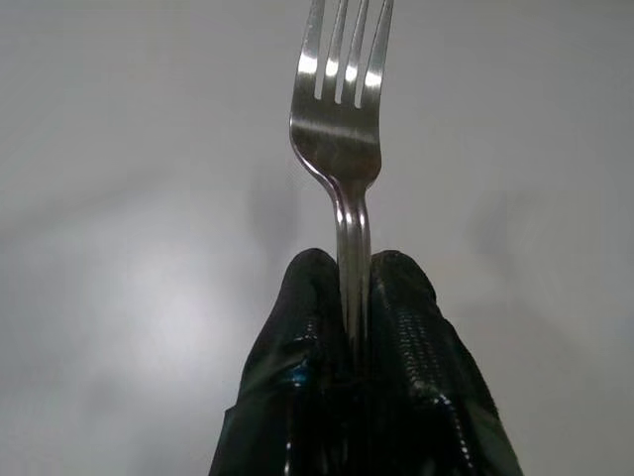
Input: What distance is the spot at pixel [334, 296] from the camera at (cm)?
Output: Looks like 7.9cm.
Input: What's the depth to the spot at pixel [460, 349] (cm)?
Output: The depth is 6.7cm.
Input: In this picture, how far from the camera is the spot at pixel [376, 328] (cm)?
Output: Approximately 7.3cm.
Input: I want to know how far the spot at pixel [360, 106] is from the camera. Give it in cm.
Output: It's about 11.4cm away.
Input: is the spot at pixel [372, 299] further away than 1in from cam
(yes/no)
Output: Yes
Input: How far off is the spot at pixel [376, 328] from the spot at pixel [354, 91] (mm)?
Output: Straight line: 71mm.
